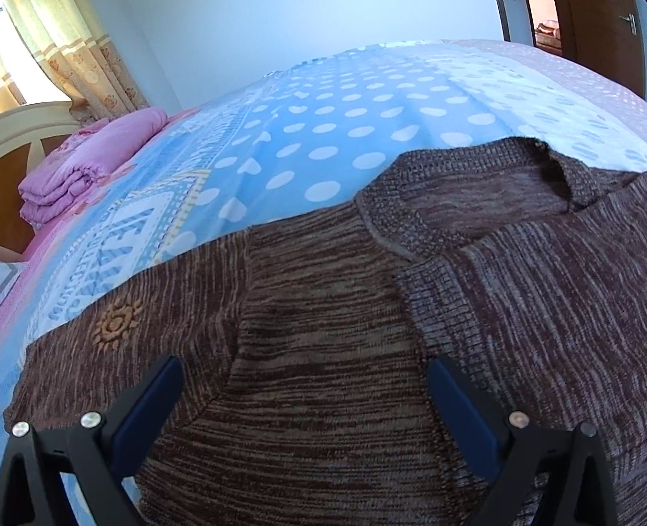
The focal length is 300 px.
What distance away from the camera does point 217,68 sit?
1608 mm

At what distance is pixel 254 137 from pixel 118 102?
1.323 meters

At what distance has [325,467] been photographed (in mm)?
92

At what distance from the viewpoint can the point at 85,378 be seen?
14.9 centimetres

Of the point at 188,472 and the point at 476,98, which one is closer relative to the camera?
the point at 188,472

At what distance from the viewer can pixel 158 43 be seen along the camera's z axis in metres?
1.398

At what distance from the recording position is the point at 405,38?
144.0 cm

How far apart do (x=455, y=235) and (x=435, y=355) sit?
2.88 inches

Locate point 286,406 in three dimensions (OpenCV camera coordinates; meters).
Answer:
(-0.015, 0.062, 0.115)

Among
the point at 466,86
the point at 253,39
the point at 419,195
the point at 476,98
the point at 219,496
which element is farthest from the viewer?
the point at 253,39

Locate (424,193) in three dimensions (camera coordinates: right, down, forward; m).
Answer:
(0.068, -0.047, 0.185)

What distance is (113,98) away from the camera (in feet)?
3.305

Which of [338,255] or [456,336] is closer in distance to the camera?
[456,336]

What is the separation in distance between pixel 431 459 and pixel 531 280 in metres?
0.094

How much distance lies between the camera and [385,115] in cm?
31.6

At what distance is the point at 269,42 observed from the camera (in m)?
1.499

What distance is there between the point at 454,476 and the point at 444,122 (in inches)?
11.70

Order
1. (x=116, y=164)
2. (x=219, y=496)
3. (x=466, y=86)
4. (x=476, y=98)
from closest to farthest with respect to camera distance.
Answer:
(x=219, y=496)
(x=476, y=98)
(x=466, y=86)
(x=116, y=164)

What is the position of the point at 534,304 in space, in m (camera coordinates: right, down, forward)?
(0.099, 0.018, 0.109)

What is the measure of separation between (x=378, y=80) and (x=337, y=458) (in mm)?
543

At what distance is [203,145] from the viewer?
1.438 feet

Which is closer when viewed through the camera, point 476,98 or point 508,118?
point 508,118

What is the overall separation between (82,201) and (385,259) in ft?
2.499
